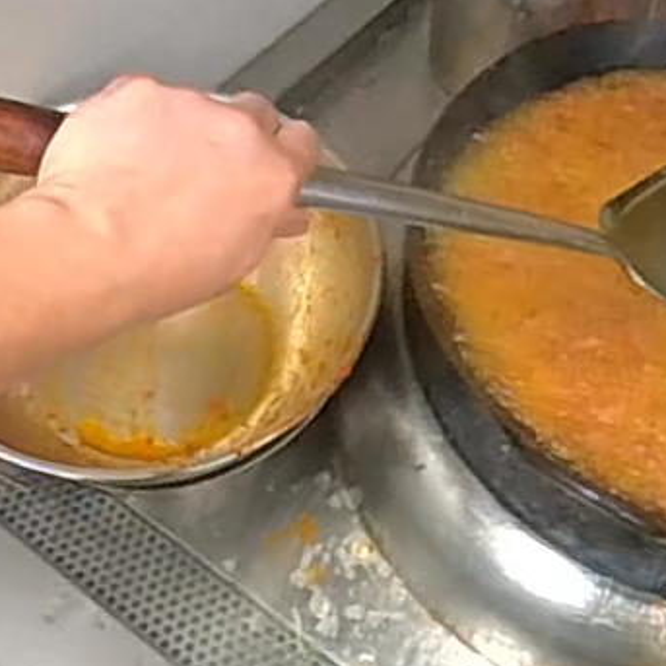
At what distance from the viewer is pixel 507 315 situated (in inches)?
28.24

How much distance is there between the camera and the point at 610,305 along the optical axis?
73.0 cm

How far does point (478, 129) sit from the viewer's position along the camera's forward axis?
0.819m

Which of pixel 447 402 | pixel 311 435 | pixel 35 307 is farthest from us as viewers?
pixel 311 435

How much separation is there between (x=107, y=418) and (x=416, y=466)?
0.241 m

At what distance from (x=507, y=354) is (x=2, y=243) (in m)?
0.391

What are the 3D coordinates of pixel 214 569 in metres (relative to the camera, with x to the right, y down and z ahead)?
(-0.087, 0.173, 0.829)

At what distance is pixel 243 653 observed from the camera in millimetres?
782

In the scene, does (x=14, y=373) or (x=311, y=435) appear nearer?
(x=14, y=373)

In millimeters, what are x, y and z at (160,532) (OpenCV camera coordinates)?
(-130, 149, 849)

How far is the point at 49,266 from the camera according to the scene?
15.09 inches

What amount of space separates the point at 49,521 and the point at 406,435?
0.906 feet

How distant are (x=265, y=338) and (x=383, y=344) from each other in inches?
3.94

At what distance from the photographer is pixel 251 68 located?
106.4cm

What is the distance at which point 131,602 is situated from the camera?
80.6 centimetres

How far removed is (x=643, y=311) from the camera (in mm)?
725

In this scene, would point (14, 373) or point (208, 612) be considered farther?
point (208, 612)

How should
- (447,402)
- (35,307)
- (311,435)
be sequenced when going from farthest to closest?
(311,435), (447,402), (35,307)

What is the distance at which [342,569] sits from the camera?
826 millimetres

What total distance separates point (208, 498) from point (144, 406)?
88 mm

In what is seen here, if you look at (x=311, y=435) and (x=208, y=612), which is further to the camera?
(x=311, y=435)

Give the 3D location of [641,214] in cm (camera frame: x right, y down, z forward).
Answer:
(18.8, -7.2, 66.5)

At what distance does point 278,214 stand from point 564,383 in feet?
1.022
